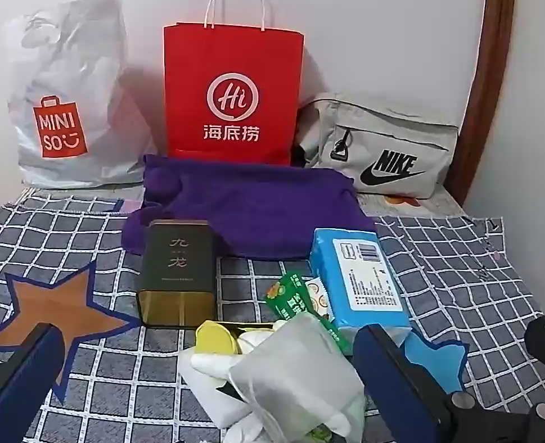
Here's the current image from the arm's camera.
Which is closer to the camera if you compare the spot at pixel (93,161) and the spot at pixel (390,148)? The spot at pixel (93,161) sits closer.
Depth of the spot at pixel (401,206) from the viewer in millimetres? Roughly 655 mm.
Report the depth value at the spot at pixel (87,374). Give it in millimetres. The spot at pixel (87,374) sits about 278 mm away.
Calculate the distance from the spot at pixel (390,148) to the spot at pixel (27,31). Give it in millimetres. 645 mm or so.
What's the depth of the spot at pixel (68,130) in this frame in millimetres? Roughly 445 mm.
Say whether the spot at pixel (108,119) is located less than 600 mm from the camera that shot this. Yep.
